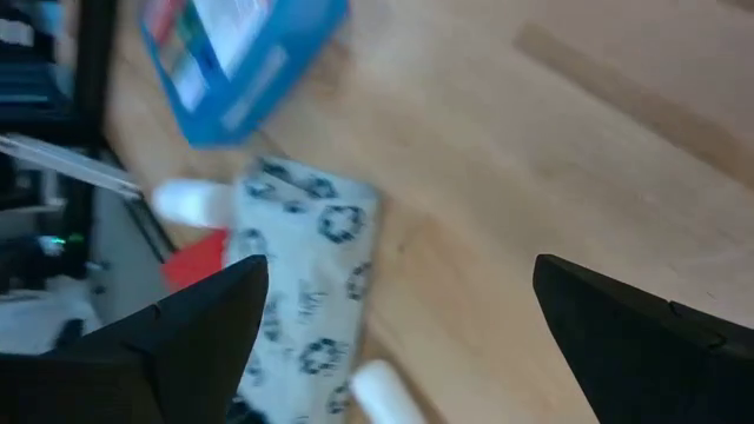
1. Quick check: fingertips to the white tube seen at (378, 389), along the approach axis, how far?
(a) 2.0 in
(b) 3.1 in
(b)
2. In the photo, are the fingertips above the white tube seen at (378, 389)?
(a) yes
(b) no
(a)
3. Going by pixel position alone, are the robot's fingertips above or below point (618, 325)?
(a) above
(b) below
(a)
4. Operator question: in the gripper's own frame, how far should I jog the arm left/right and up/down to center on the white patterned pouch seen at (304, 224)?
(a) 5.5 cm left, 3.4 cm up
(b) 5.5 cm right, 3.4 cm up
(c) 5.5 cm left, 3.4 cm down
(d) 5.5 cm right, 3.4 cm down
(c)
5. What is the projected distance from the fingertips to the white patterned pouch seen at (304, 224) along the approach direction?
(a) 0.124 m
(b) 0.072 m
(a)
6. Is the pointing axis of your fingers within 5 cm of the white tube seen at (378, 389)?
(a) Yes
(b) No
(b)
